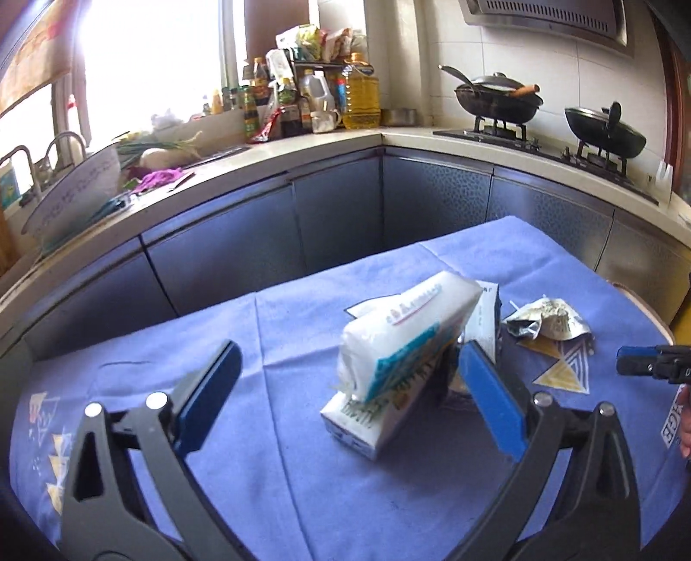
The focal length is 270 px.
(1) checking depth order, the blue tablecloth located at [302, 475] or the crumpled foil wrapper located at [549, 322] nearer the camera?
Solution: blue tablecloth
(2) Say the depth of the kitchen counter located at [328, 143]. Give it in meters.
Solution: 0.662
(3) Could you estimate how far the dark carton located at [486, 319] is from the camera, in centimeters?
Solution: 20.9
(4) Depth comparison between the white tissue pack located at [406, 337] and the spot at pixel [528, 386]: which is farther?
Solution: spot at pixel [528, 386]
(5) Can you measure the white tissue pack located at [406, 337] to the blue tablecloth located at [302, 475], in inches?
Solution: 5.7
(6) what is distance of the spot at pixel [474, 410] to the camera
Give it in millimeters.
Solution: 191
